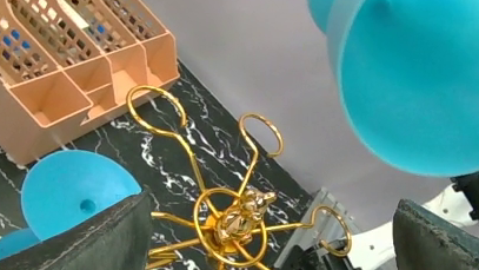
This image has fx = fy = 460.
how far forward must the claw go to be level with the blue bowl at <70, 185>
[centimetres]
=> about 7.4 centimetres
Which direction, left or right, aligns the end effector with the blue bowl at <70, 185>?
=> left
